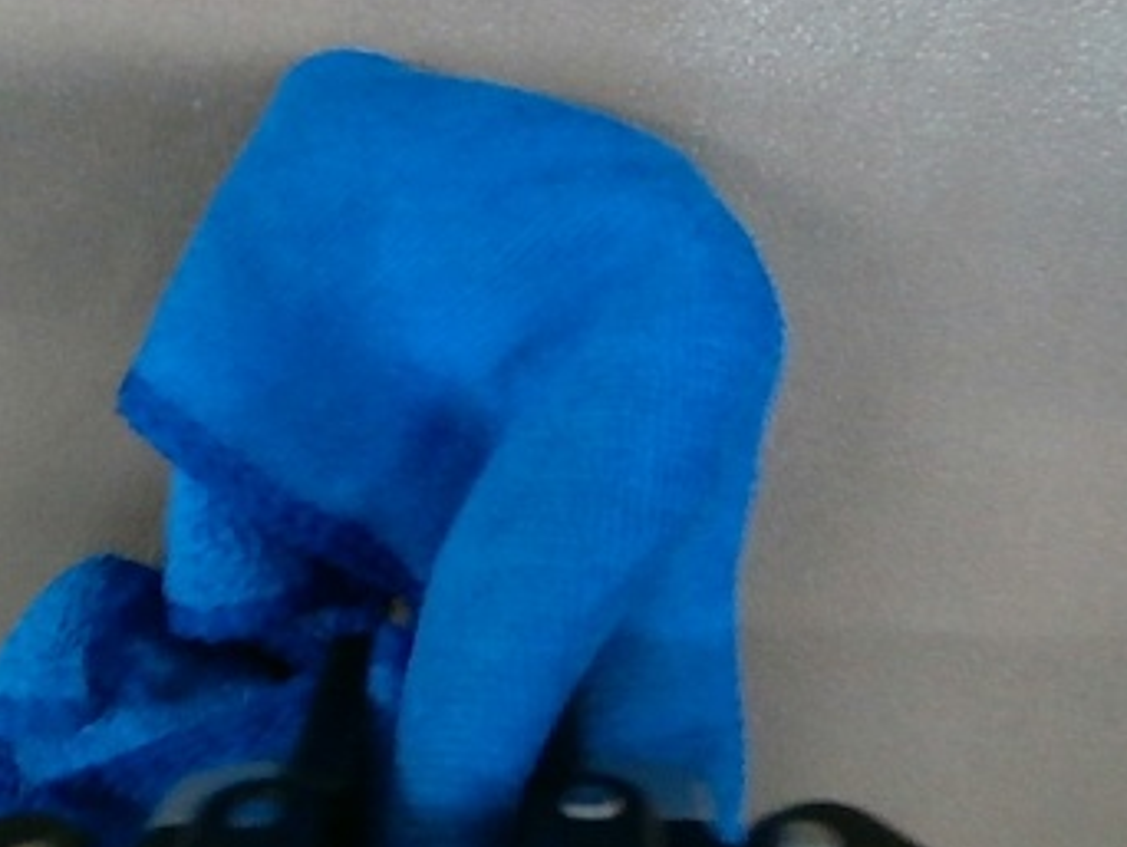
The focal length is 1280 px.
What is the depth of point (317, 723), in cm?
13.0
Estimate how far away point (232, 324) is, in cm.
13.5
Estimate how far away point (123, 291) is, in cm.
15.9
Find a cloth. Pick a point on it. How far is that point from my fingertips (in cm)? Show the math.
Where the fingertips would meet: pixel (447, 706), depth ~ 16.4 cm
Cloth: pixel (453, 377), depth ~ 12.7 cm
Forward = object depth - fingertip depth = 12.7 - 16.4 = -3.7 cm
Right of the fingertips ~ 0.3 cm
Down from the fingertips ~ -4.6 cm
Total distance = sqrt(forward**2 + right**2 + down**2) = sqrt((-3.7)**2 + 0.3**2 + (-4.6)**2) = 5.9 cm
